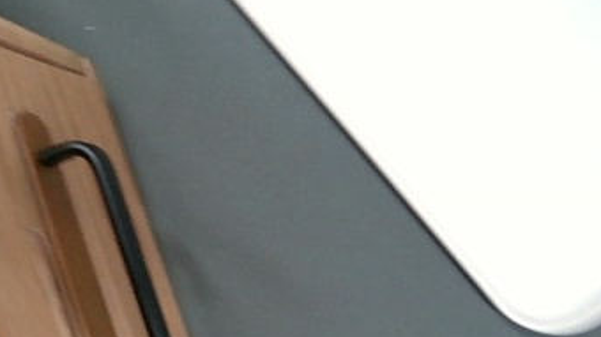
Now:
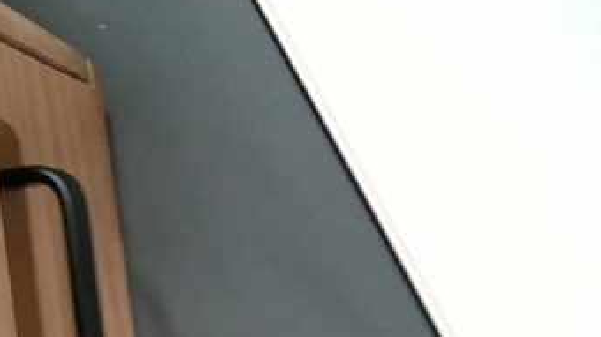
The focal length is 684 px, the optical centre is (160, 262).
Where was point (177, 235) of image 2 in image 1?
[189, 190]
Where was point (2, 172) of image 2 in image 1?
[37, 152]
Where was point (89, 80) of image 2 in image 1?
[88, 74]
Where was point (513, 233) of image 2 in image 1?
[469, 125]
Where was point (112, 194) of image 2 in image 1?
[127, 167]
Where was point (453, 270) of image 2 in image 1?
[425, 167]
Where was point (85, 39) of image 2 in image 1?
[77, 42]
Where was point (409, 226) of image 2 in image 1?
[381, 139]
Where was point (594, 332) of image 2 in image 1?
[553, 192]
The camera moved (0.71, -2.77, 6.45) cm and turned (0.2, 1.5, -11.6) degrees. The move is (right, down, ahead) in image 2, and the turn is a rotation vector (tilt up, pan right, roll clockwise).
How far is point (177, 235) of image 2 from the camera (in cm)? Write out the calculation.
Same point in image 1: (189, 190)
Lens distortion: small
Corrected for the turn = (189, 190) rotated by (-0.2, -1.5, 11.6) degrees = (185, 198)
Parallax in y = 198 − 235 = -37 px
Pixels from centre = 198 − 262 = -64 px
Depth = (focal length × move down − pixels from centre × move ahead) ÷ parallax = (684 × (-2.77) − (-64) × 6.45) ÷ (-37) = (-1894.68 − (-412.8)) ÷ (-37) = -1481.88 ÷ (-37) = 40.1 cm
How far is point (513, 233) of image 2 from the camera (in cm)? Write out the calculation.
Same point in image 1: (469, 125)
Lens distortion: small
Corrected for the turn = (469, 125) rotated by (-0.2, -1.5, 11.6) degrees = (468, 191)
Parallax in x = 468 − 513 = -45 px
Pixels from centre = 468 − 160 = 308 px
Depth = (focal length × move right − pixels from centre × move ahead) ÷ parallax = (684 × 0.71 − 308 × 6.45) ÷ (-45) = (485.64 − 1986.6) ÷ (-45) = -1500.96 ÷ (-45) = 33.4 cm
